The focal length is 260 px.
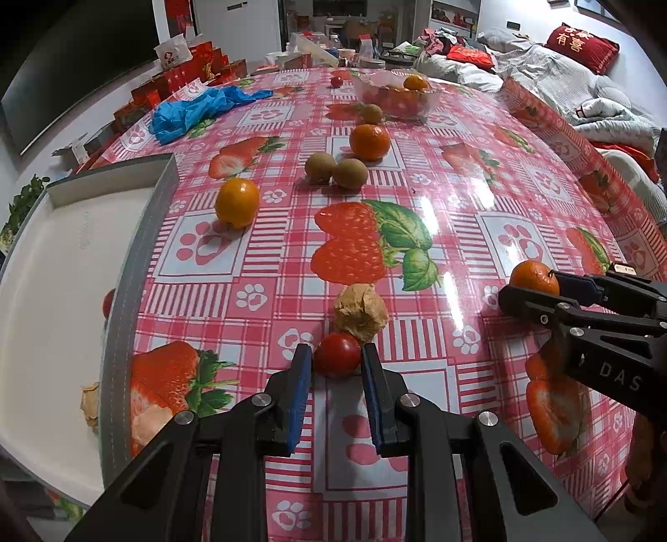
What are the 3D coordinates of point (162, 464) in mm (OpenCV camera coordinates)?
(-49, 51, 46)

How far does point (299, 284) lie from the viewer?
0.154 m

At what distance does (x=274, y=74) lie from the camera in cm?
43.6

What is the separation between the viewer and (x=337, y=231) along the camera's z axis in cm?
17.6

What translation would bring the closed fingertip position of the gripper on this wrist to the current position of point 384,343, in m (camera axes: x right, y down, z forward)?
(0.027, -0.003, 0.005)

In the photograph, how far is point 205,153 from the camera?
0.249 meters

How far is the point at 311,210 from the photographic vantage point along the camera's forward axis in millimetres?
188

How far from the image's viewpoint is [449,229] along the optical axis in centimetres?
17.9

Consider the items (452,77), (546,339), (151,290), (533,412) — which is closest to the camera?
(533,412)

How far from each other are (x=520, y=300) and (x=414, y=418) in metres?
0.099

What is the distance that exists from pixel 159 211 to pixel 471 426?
247 mm

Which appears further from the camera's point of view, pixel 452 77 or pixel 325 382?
pixel 452 77

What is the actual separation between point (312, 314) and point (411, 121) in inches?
11.75

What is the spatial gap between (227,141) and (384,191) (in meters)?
0.207

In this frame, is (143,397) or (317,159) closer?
(143,397)

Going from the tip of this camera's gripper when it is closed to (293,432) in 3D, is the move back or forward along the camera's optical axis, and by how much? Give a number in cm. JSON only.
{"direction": "back", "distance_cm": 6.2}

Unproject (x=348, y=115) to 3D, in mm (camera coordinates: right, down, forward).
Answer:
(17, -226, 289)

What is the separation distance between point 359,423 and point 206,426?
0.246 ft

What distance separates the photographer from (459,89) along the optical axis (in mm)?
429

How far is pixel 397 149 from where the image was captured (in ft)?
0.787

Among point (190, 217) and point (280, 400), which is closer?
point (280, 400)

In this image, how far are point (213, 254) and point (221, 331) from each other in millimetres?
60

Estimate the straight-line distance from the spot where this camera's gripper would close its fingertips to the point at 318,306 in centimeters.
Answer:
2.9

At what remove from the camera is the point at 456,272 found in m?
0.159

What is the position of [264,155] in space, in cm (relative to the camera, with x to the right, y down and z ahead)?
(-7.3, -13.3, 23.4)

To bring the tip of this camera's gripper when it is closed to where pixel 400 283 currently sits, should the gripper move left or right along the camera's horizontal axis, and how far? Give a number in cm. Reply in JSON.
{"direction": "right", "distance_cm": 4.0}

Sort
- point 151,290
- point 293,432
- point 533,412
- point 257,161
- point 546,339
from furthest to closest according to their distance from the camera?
point 257,161 > point 151,290 > point 546,339 > point 533,412 > point 293,432
